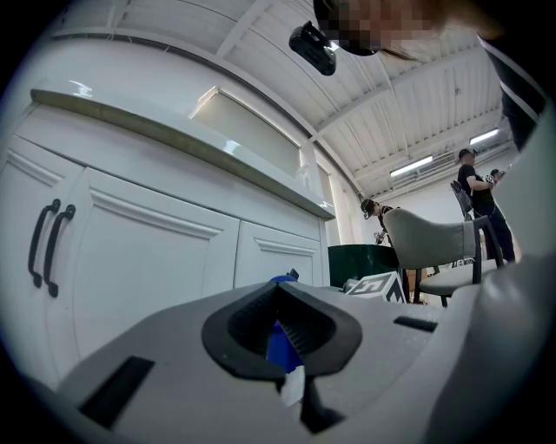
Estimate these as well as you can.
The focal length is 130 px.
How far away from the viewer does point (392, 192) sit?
Roughly 128.8 inches from the viewpoint.

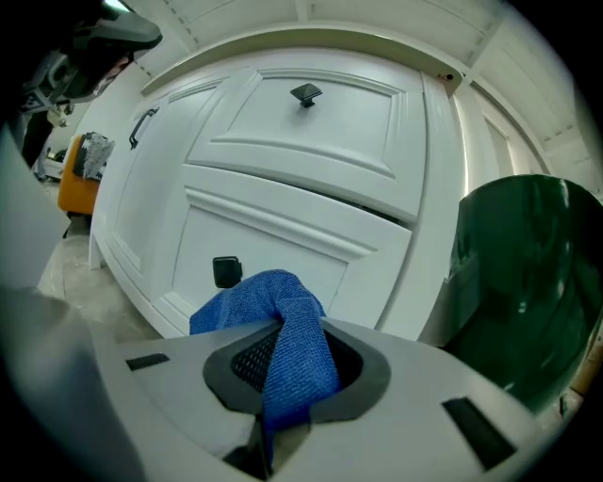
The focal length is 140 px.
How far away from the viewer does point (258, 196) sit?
Roughly 5.1 inches from the viewpoint.

